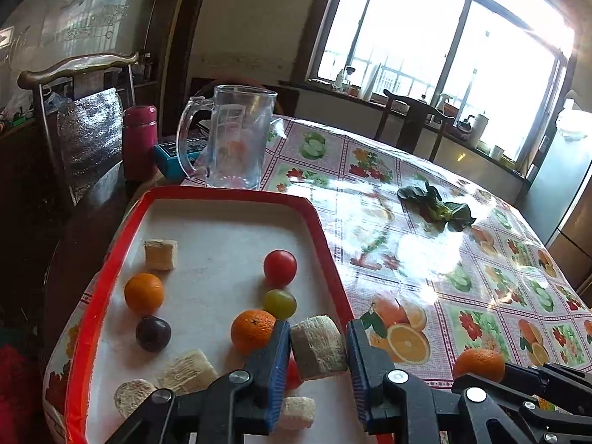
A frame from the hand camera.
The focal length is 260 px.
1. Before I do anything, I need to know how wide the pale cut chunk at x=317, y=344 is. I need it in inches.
About 0.9 inches across.
